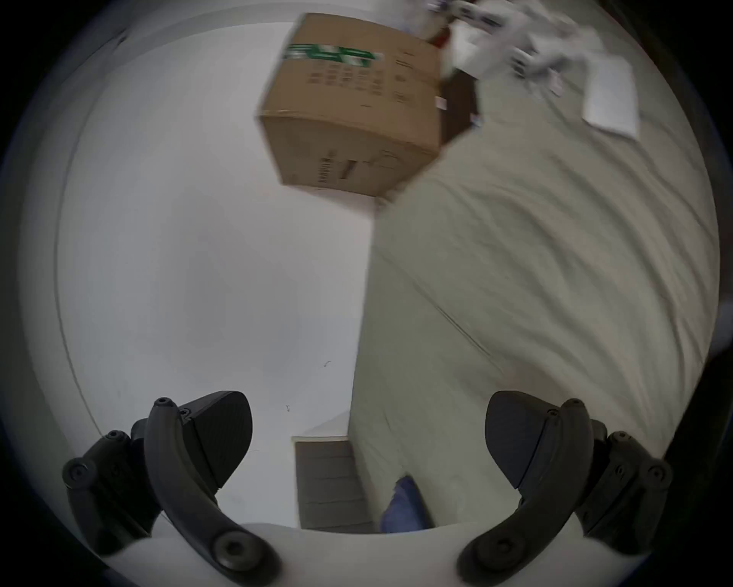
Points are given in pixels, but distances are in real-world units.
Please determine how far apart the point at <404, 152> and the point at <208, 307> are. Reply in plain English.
Looks like 43.6 in.

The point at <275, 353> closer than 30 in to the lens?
No.

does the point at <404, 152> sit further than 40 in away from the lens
No.

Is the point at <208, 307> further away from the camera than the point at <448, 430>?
Yes.

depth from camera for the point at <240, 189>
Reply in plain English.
Around 34.3 in.

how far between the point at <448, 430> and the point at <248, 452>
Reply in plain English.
Just about 58.2 in.

